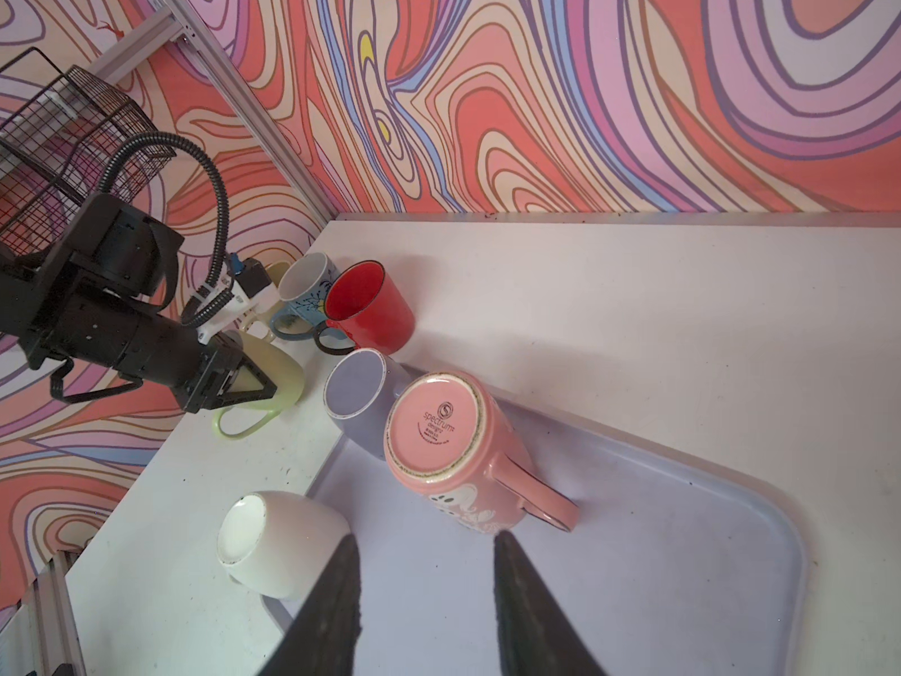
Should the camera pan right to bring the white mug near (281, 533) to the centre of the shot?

no

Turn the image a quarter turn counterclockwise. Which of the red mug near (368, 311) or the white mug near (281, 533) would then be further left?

the red mug

